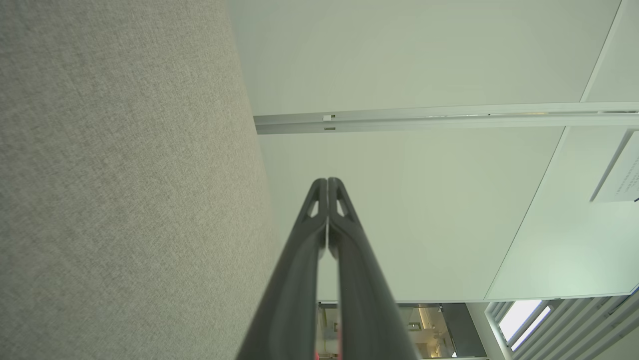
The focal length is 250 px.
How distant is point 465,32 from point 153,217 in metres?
0.755

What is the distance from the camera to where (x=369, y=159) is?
0.822m

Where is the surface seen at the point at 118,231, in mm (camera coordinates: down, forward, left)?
(40, 156, 135)

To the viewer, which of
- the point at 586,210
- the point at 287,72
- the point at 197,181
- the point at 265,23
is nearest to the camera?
the point at 197,181

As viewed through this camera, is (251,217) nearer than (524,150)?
Yes

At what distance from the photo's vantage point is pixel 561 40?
599mm

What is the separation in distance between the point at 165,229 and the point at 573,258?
1.499 meters

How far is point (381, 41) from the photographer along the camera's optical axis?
0.626m

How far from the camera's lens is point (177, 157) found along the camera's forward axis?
0.696ft

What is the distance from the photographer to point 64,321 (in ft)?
0.405

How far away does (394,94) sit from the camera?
69.7 centimetres

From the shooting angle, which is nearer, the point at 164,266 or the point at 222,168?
the point at 164,266

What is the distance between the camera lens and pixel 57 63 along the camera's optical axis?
12.1 cm

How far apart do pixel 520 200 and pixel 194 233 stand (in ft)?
3.512

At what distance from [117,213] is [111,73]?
0.091 meters

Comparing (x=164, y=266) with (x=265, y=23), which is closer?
(x=164, y=266)

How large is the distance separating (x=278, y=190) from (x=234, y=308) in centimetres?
61.4

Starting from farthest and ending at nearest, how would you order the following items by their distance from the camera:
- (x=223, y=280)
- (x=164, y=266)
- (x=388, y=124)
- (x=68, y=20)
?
1. (x=388, y=124)
2. (x=223, y=280)
3. (x=164, y=266)
4. (x=68, y=20)

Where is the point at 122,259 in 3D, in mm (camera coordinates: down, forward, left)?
(60, 159, 135)

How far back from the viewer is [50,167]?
0.390ft

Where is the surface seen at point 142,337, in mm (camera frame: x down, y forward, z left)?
(124, 172, 133)

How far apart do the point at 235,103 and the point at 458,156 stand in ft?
2.406

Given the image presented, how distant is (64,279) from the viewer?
0.408ft
